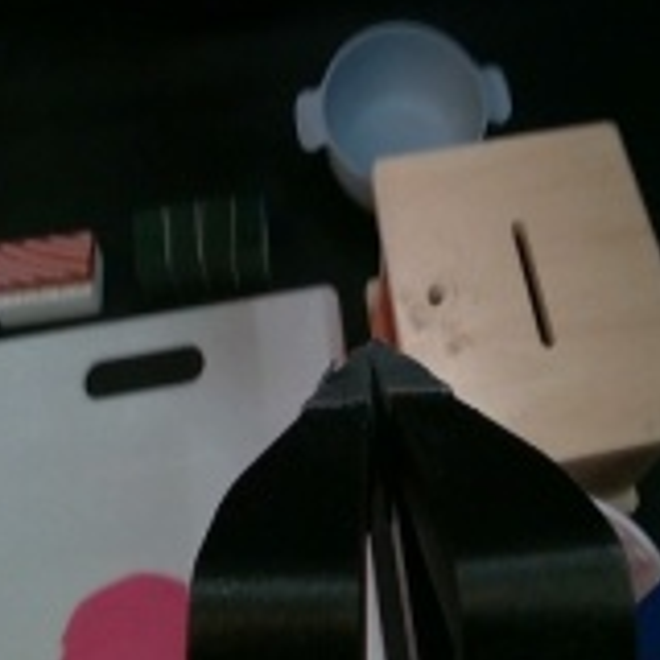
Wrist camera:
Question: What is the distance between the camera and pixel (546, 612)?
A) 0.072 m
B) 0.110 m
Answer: A)

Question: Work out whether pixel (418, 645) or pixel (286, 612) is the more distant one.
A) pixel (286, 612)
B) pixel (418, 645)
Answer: B)

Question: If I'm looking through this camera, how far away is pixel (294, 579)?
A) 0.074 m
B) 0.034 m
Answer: A)

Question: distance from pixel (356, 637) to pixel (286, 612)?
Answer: 0.008 m

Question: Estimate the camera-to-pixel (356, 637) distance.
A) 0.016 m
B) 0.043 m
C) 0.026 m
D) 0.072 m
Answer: D)

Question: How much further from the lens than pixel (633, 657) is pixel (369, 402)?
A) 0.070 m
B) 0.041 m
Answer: B)

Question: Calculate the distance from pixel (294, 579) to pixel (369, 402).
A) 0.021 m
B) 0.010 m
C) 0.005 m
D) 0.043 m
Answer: D)

